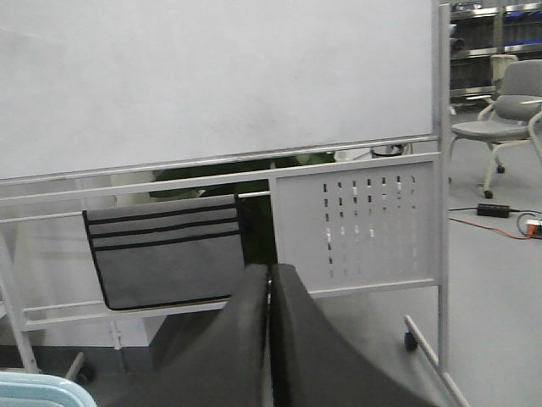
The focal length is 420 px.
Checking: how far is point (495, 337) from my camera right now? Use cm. It's about 153.4 cm away.
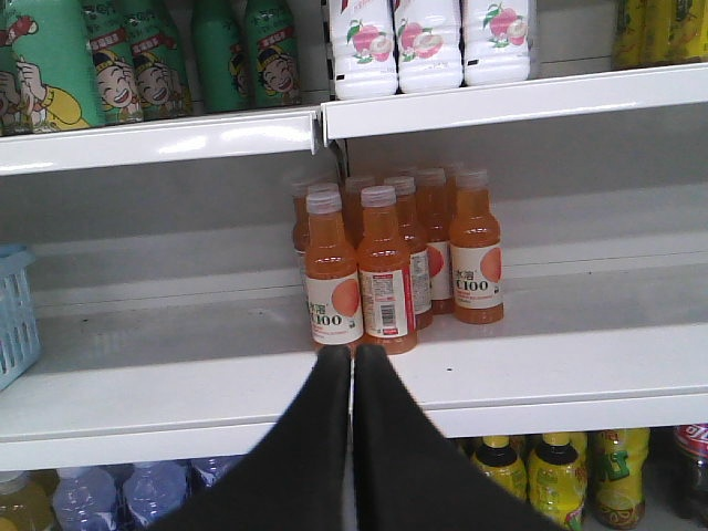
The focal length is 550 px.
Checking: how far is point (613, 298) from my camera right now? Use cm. It's about 75.0 cm away.
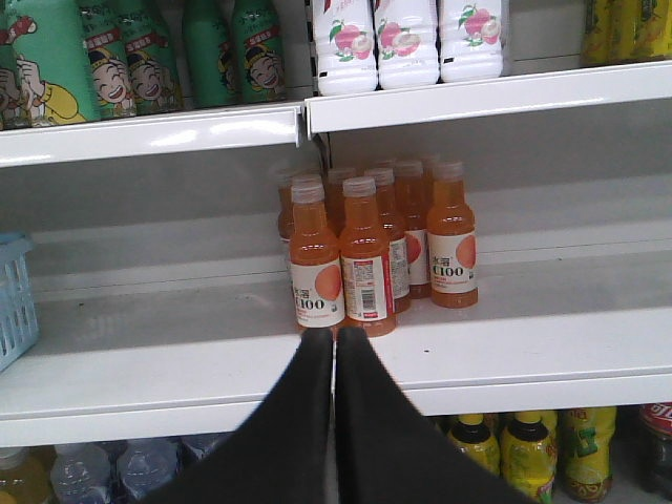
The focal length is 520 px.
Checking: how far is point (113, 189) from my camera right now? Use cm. It's about 85.2 cm away.
